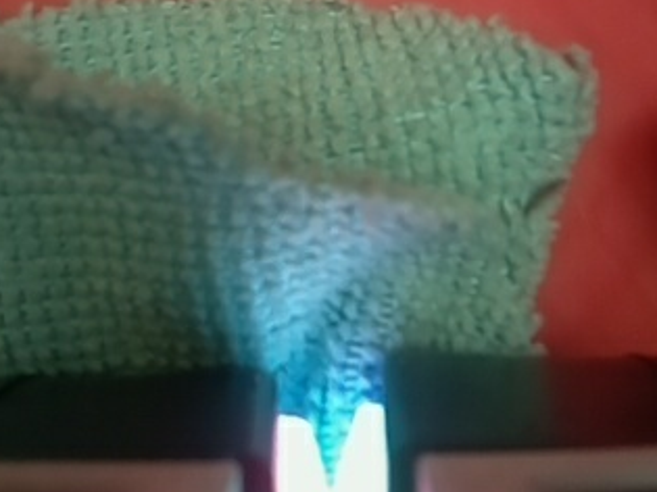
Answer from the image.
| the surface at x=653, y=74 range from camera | 8.2 centimetres |
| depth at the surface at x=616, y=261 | 8.4 centimetres |
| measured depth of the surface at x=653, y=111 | 8.3 centimetres |
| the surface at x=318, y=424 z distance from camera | 7.0 centimetres |
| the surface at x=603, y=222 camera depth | 8.3 centimetres |
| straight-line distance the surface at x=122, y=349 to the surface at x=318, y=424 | 2.1 centimetres |
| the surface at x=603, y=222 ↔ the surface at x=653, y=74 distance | 1.9 centimetres |
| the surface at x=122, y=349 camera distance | 6.9 centimetres |
